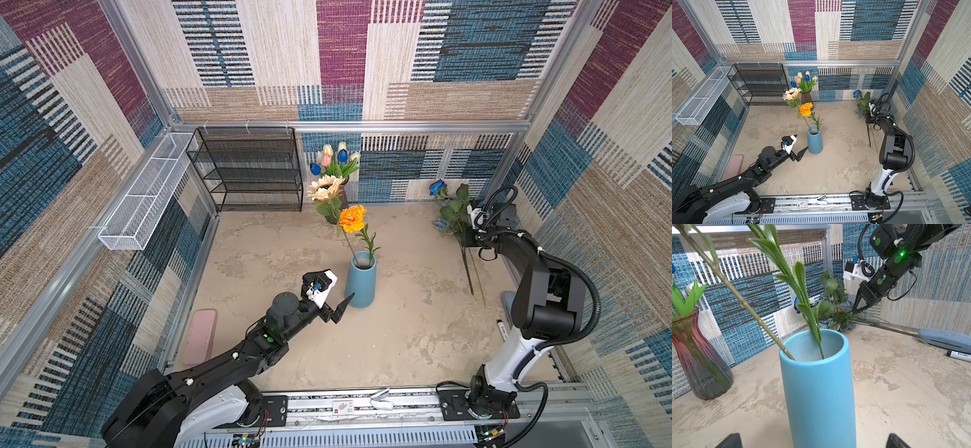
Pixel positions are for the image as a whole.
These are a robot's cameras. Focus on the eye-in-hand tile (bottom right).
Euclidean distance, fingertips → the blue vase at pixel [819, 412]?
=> about 5 centimetres
